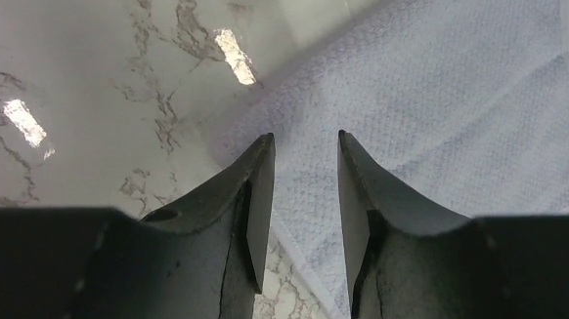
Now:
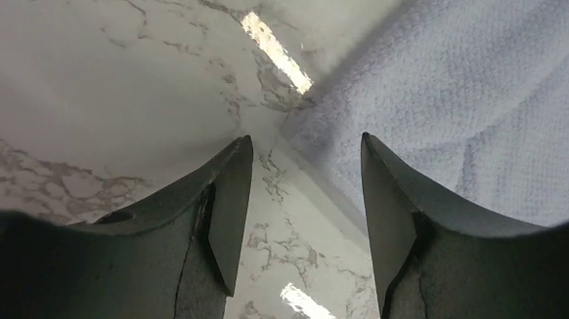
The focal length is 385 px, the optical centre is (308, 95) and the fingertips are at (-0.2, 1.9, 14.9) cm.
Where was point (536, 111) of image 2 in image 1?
[459, 154]
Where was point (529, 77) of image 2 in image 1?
[450, 116]
